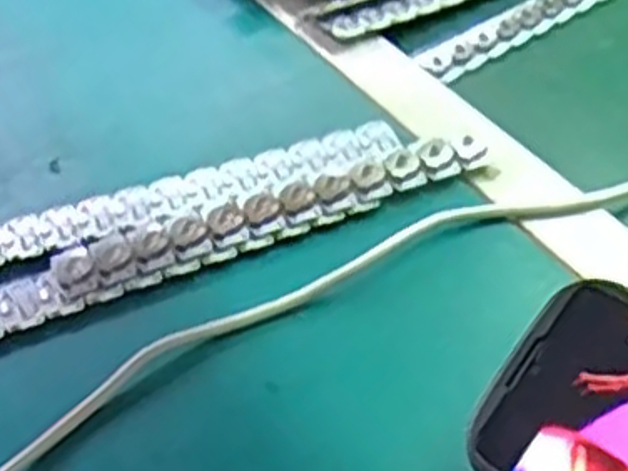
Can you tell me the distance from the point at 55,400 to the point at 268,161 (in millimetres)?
170

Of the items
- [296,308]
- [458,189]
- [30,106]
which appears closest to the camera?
[296,308]

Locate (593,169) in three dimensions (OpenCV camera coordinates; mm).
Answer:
(148, -35, 540)

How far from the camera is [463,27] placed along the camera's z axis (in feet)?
2.029

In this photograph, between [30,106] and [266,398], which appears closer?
[266,398]

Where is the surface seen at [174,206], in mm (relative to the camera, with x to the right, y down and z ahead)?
(-68, -14, 503)

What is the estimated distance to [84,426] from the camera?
0.416 meters

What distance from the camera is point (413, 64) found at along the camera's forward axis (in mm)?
598

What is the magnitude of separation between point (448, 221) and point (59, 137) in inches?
8.48

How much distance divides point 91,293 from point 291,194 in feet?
0.352

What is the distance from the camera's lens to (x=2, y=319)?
45.6cm

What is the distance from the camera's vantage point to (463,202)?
0.493 m

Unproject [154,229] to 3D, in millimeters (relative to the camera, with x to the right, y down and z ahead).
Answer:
(-76, -3, 493)

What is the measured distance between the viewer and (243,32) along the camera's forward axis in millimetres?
637

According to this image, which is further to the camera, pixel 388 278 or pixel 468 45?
pixel 468 45

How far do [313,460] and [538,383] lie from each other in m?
0.092

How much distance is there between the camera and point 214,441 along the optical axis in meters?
0.402

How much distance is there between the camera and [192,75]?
0.601m

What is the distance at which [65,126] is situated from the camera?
1.819 feet

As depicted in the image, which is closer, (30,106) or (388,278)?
(388,278)

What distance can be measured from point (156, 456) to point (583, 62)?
13.83 inches

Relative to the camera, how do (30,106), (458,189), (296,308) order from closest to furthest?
1. (296,308)
2. (458,189)
3. (30,106)

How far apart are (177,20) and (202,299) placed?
0.262 meters
